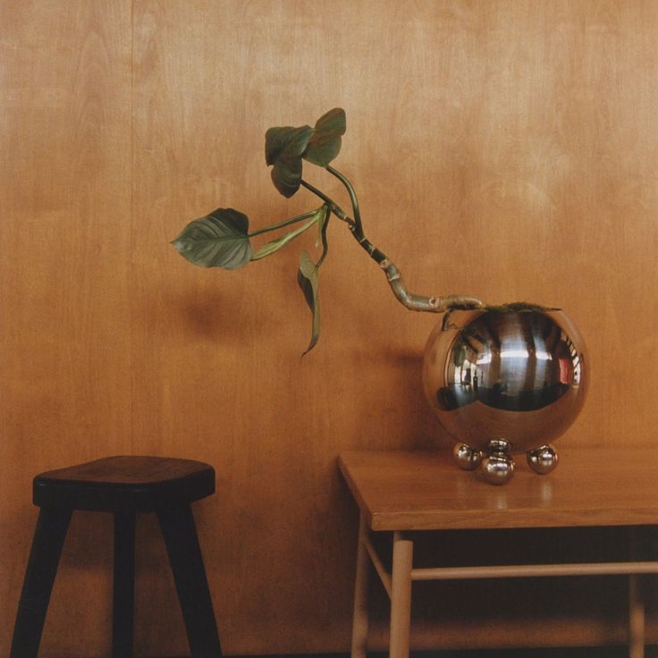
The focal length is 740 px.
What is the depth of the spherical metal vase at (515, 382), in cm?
133.2
